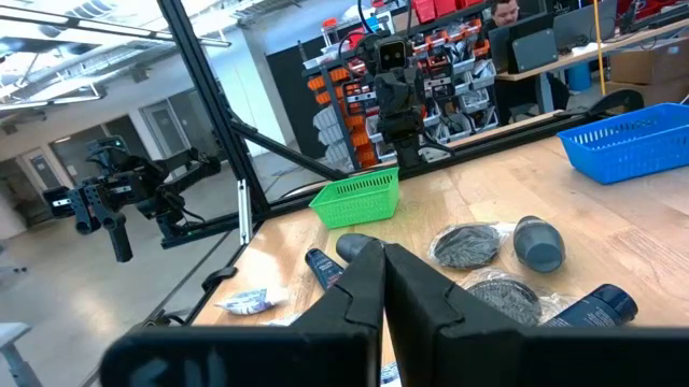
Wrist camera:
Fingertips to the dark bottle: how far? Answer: 28.0 centimetres.
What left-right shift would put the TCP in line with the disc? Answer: Right by 13.2 centimetres.
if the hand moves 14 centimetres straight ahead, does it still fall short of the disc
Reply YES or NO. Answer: YES.
